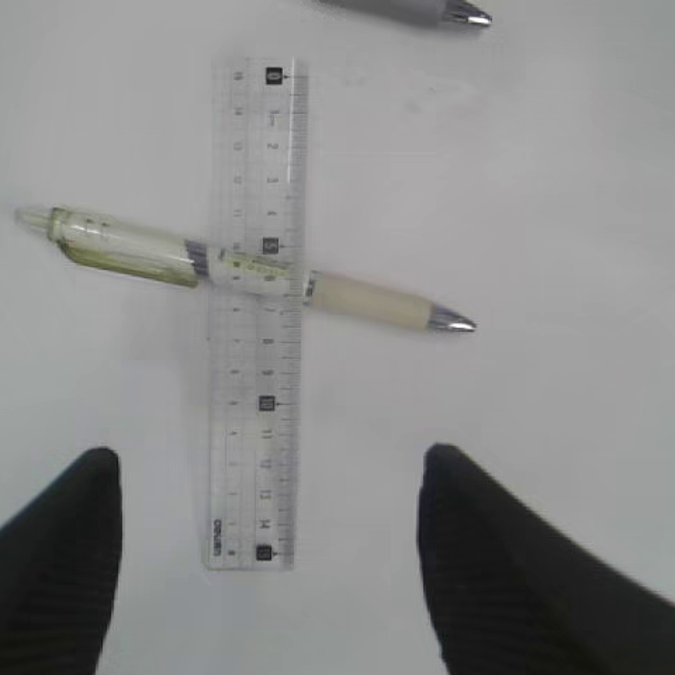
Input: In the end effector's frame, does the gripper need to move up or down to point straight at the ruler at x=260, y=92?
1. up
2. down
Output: 1
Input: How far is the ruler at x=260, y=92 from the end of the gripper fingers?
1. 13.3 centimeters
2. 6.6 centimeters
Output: 1
